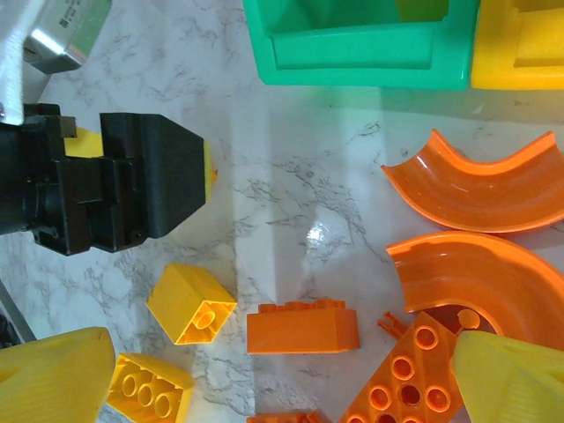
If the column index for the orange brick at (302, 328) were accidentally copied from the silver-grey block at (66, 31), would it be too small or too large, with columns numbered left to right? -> Too small.
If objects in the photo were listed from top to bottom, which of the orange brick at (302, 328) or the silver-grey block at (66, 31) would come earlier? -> The silver-grey block.
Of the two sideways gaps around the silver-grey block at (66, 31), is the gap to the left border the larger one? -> No.
